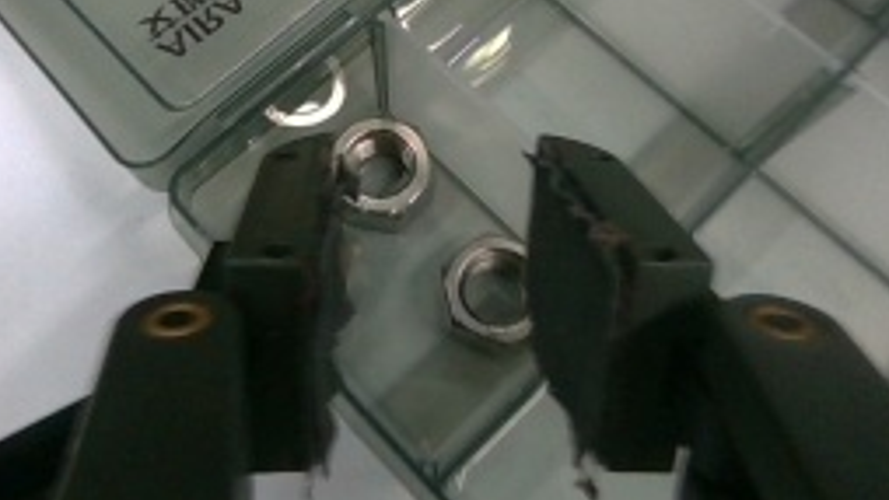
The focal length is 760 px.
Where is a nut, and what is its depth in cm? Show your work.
Pixel: (383, 159)
Endpoints: (381, 120), (381, 229)
Span in the image = 229 - 120 = 109 px
Actual span ≈ 2.3 cm
Depth = focal length * actual span / span in the image = 760 * 2.3 / 109 = 16.0 cm
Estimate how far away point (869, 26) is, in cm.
17.2
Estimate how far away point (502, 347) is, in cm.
15.1
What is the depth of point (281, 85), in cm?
14.1
